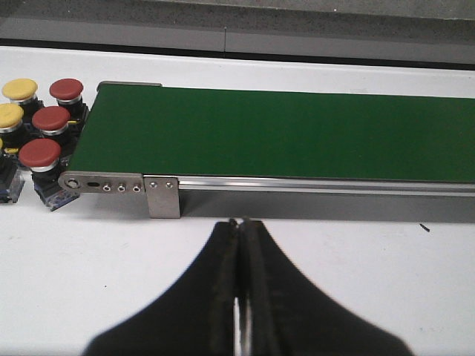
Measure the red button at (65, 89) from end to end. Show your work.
Actual size ≈ 3.7 cm
Endpoints: (50, 89), (82, 89)
Apparent size = 82 - 50 = 32 px
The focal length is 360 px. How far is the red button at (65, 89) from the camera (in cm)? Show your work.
Depth = focal length × actual size / apparent size = 360 × 3.7 / 32 = 41.6 cm
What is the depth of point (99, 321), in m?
0.330
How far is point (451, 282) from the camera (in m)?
0.378
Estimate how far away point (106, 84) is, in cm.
45.9
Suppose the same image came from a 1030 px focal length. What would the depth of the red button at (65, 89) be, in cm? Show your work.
Depth = focal length × actual size / apparent size = 1030 × 3.7 / 32 = 119.1 cm
